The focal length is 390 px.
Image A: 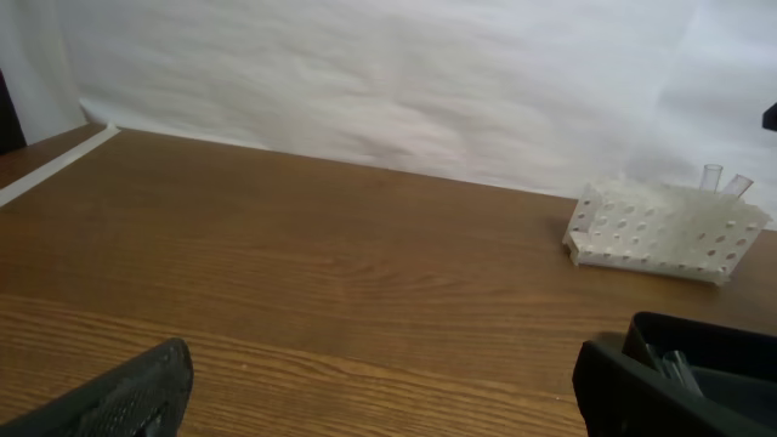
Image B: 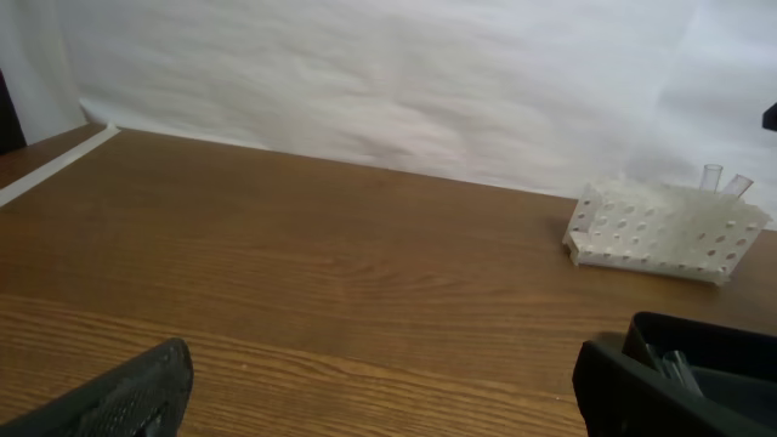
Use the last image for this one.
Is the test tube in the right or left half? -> right
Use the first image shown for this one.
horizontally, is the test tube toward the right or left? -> right
